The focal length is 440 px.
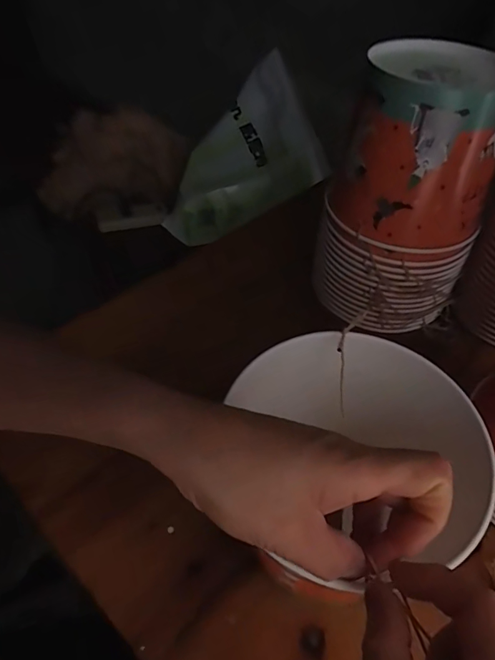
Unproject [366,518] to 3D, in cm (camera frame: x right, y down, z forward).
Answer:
(6.4, 10.0, 22.5)

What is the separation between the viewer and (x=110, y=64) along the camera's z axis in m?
1.006

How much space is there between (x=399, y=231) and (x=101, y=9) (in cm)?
73.3

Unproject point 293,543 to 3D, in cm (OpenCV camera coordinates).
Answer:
(2.0, 9.0, 18.1)

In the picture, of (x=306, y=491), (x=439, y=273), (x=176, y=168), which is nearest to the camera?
(x=306, y=491)

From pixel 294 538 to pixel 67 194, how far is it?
103.8cm

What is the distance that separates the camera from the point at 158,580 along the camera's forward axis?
326mm

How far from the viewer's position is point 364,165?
1.250ft

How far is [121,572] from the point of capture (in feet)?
1.085

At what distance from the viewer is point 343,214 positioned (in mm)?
419

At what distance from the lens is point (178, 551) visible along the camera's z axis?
0.340 meters

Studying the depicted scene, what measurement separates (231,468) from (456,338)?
0.389m

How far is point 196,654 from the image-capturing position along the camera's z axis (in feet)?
0.969

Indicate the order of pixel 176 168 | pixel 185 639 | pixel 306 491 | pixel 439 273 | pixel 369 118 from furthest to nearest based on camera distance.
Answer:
pixel 176 168 → pixel 439 273 → pixel 369 118 → pixel 185 639 → pixel 306 491

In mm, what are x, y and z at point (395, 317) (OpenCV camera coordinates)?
(162, -13, 467)

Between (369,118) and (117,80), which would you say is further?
(117,80)

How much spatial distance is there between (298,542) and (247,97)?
2.647 ft

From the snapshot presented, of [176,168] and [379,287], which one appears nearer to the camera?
[379,287]

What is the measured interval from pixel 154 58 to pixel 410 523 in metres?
1.125

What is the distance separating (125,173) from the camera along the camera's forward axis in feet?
3.228

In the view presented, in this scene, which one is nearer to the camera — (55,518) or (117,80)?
(55,518)

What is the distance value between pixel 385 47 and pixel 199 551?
1.446 feet

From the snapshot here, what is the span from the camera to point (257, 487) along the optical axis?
7.13 inches
